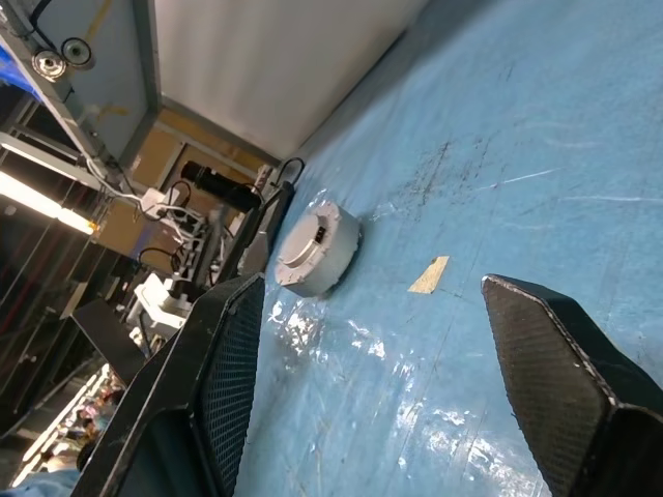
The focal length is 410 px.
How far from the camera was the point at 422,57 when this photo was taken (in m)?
0.499

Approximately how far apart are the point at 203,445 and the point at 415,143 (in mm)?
348

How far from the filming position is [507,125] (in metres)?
0.252

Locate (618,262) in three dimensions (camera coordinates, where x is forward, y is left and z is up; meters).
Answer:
(0.144, -0.104, -0.004)

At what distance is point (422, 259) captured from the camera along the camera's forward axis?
10.37 inches

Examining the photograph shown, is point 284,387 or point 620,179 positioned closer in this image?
point 620,179

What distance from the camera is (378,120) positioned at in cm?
53.1

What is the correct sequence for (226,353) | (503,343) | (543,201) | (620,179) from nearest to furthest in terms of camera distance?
(226,353) < (503,343) < (620,179) < (543,201)

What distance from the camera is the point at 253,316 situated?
9.3cm

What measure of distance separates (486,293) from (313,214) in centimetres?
29.0

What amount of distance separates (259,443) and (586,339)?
0.332 m

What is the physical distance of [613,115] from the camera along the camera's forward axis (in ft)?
0.588

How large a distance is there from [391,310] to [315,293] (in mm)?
114

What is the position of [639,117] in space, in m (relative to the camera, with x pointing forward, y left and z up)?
(0.167, -0.129, 0.056)

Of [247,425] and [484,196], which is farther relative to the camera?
[484,196]

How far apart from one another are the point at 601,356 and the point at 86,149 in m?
0.976

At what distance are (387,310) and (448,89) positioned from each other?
22.1 cm

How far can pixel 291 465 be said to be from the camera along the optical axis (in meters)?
0.280

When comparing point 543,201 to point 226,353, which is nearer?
point 226,353

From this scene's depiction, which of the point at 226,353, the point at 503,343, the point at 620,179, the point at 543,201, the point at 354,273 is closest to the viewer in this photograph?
the point at 226,353

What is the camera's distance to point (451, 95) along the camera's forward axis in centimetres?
35.3

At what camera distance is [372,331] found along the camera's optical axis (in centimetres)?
27.3

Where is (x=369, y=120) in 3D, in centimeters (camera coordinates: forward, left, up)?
(57.3, -5.9, 18.3)
